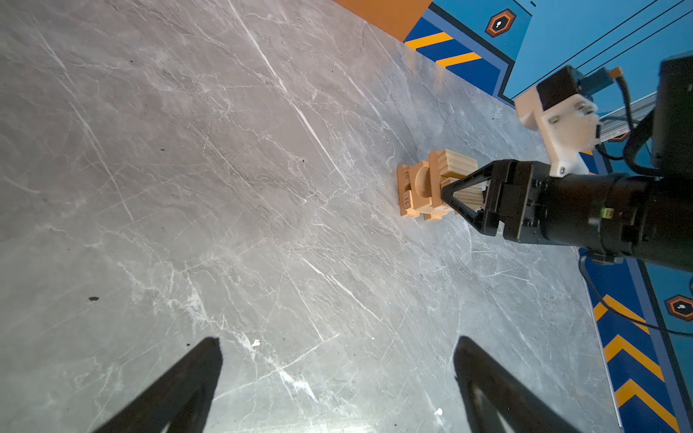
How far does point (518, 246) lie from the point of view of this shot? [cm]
47.6
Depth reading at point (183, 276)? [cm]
22.9
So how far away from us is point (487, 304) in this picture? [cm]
39.6
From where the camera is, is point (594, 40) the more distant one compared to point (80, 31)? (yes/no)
yes
